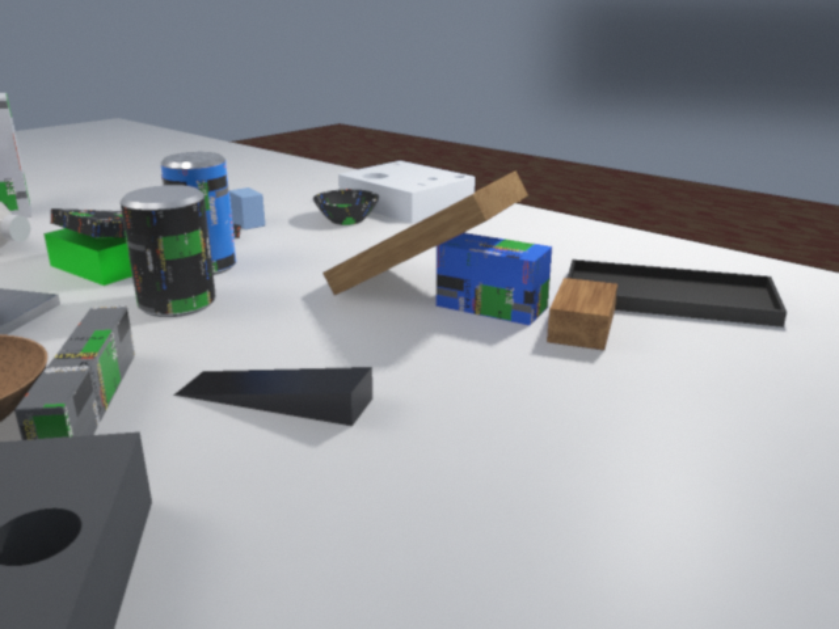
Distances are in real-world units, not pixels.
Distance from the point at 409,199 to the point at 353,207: 7.7 cm
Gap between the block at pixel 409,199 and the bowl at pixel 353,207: 0.7 cm
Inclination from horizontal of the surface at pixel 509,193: 58°
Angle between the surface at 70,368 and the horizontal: 0°
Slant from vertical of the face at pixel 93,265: 1°
